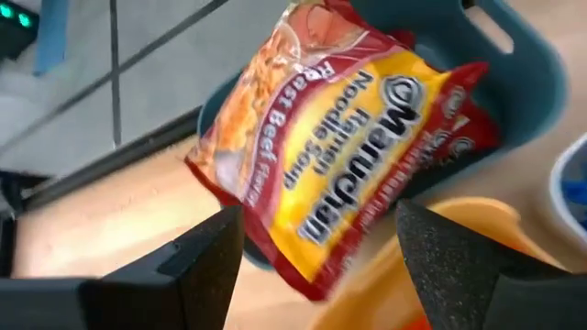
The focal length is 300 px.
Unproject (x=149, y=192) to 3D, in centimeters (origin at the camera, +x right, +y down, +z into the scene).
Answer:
(-17.5, 3.1, 35.8)

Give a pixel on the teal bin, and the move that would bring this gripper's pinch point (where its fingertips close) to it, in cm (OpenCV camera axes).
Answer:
[526,63], offset (11.0, -7.2, 4.4)

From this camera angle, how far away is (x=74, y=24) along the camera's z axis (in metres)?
2.298

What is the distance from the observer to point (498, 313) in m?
0.061

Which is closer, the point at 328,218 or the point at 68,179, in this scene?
the point at 328,218

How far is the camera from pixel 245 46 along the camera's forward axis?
1.384m

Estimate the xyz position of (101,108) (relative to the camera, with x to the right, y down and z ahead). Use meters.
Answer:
(-1.229, -0.365, 1.876)

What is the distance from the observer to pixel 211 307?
72mm

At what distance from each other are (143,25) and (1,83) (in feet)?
6.293

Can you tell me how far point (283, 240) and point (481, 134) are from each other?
137 mm

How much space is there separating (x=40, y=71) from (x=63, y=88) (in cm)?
47.9

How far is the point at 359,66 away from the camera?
148 mm

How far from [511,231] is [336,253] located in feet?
0.300

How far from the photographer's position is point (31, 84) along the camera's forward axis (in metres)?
2.421

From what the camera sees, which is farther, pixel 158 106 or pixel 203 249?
pixel 158 106

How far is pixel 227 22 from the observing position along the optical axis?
1.478m

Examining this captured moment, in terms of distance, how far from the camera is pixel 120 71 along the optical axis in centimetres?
184.1

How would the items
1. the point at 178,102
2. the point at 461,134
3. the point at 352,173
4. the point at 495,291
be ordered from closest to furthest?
the point at 495,291 → the point at 352,173 → the point at 461,134 → the point at 178,102
